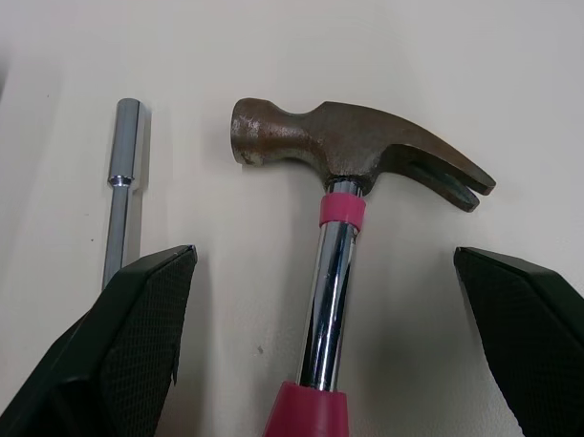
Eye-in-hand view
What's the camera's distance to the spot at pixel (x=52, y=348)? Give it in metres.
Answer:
approx. 0.061 m
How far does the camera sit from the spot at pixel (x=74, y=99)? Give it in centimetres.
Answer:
approx. 13.9 cm
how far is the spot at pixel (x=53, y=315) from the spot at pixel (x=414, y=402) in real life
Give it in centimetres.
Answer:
approx. 10.0 cm
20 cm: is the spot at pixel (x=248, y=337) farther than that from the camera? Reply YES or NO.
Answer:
NO
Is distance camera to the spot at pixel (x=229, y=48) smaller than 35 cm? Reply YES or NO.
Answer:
YES
